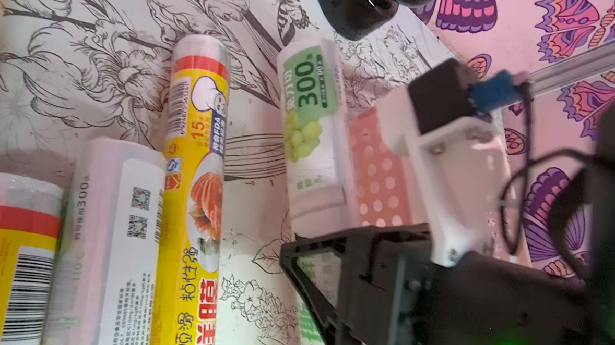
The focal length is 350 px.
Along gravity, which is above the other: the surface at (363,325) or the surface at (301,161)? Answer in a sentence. Of the surface at (363,325) and the surface at (301,161), the surface at (363,325) is higher.
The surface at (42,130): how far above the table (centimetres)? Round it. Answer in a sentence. Measured up from the table, the surface at (42,130) is at 0 cm.
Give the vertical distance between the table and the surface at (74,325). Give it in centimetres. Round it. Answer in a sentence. Relative to the table, the height of the surface at (74,325) is 4 cm.
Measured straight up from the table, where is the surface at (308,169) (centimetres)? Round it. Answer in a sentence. Measured up from the table, the surface at (308,169) is at 7 cm.
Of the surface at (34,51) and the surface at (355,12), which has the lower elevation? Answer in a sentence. Of the surface at (34,51) and the surface at (355,12), the surface at (34,51) is lower.
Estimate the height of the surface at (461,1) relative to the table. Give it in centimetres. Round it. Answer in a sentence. Relative to the table, the height of the surface at (461,1) is 5 cm.
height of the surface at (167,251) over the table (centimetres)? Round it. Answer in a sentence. Relative to the table, the height of the surface at (167,251) is 3 cm.
